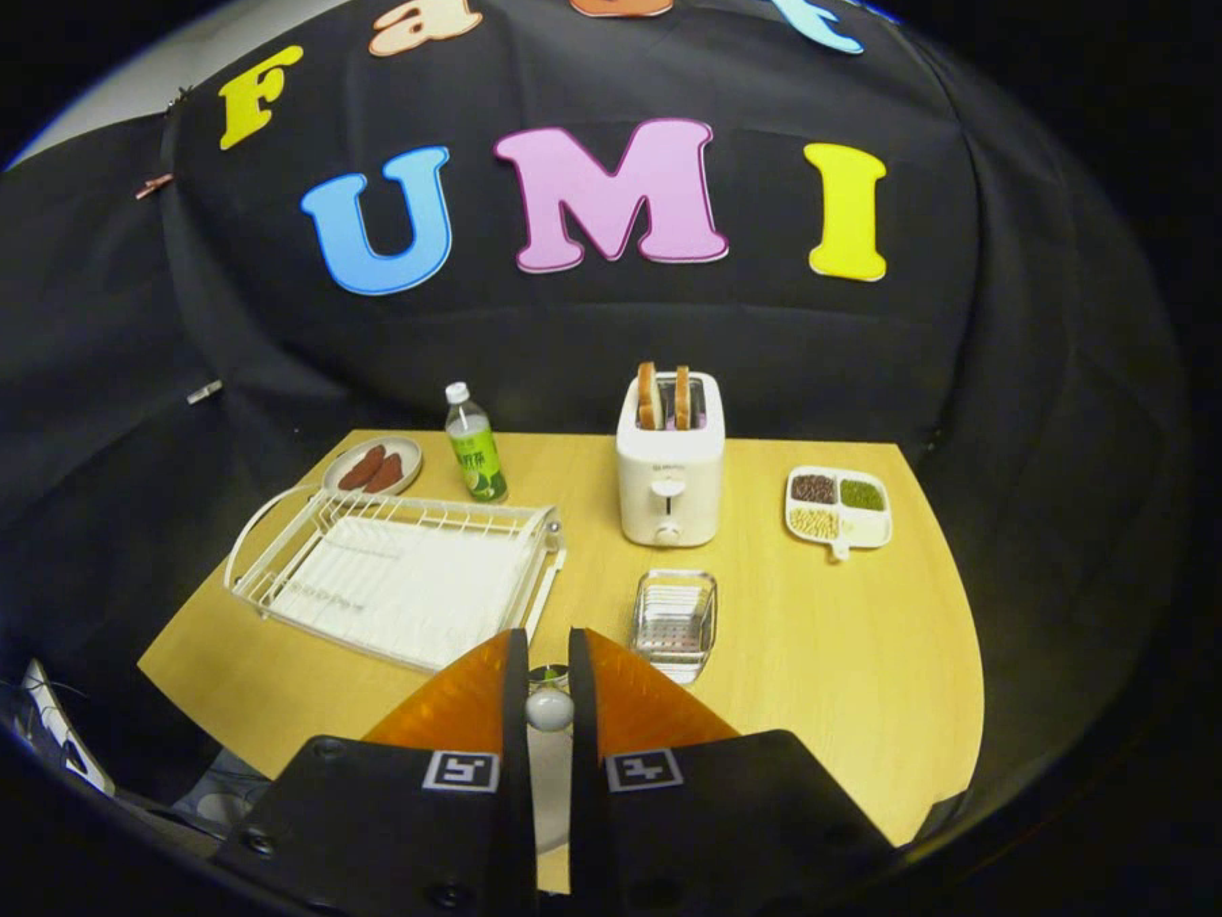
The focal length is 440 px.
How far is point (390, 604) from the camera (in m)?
0.492
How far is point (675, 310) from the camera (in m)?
0.665
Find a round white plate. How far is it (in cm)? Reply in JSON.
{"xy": [400, 444], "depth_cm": 79.7}
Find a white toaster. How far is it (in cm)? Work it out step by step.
Pixel: (671, 458)
Edges: (618, 459), (722, 459)
Size in the image = 722 - 618 = 104 px
True size ~ 10.8 cm
Distance from the camera = focal length * true size / size in the image = 440 * 10.8 / 104 = 45.7 cm
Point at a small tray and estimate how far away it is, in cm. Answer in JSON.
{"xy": [858, 528], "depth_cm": 45.2}
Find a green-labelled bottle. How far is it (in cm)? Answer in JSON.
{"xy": [466, 420], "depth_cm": 55.8}
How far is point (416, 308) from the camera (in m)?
0.742
